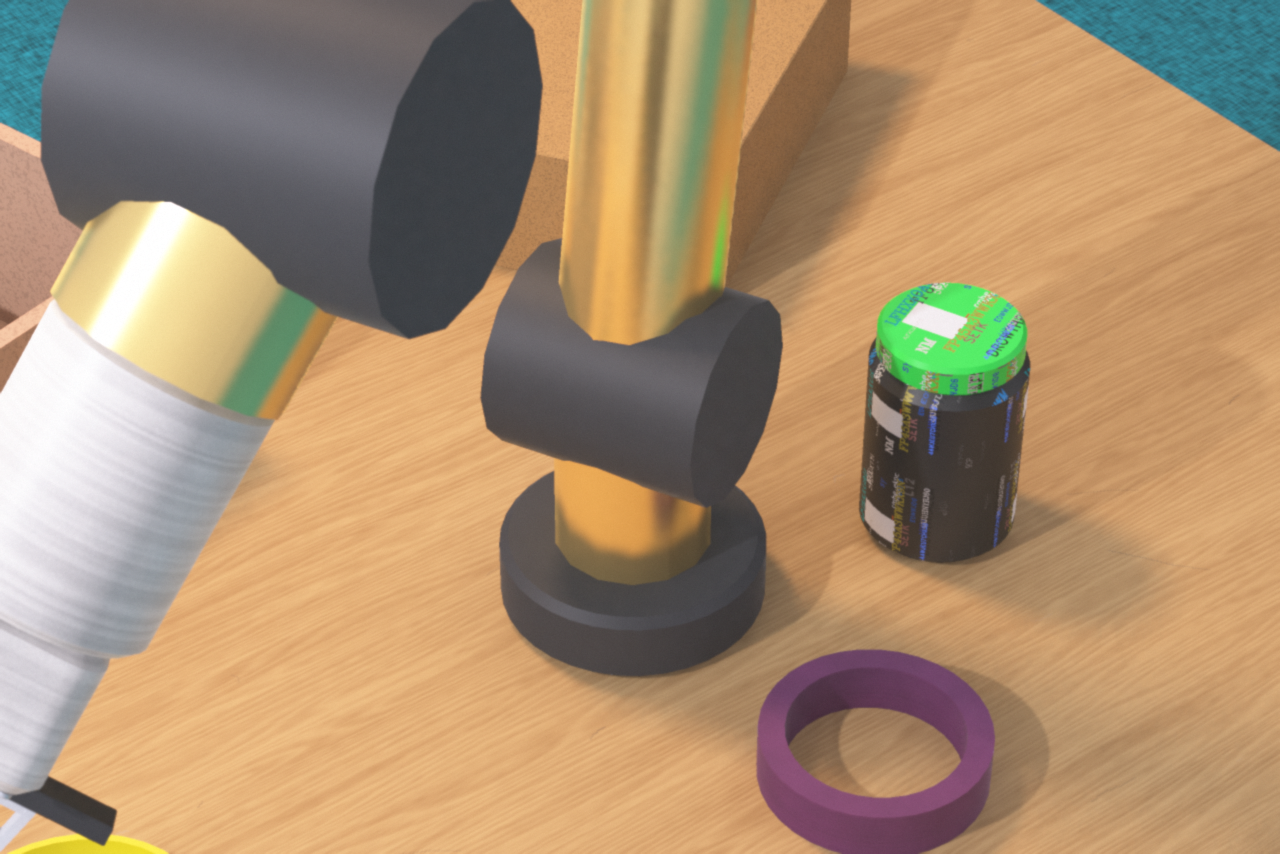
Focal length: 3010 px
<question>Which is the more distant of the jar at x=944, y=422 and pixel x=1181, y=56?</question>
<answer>pixel x=1181, y=56</answer>
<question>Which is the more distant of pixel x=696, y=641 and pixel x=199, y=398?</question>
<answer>pixel x=696, y=641</answer>
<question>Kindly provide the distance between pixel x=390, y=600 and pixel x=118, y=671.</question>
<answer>0.4 feet</answer>
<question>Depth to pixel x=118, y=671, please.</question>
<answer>4.3 feet</answer>
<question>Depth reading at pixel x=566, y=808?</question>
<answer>4.1 feet</answer>
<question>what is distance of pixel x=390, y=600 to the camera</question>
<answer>4.4 feet</answer>
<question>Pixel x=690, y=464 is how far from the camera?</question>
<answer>4.0 feet</answer>
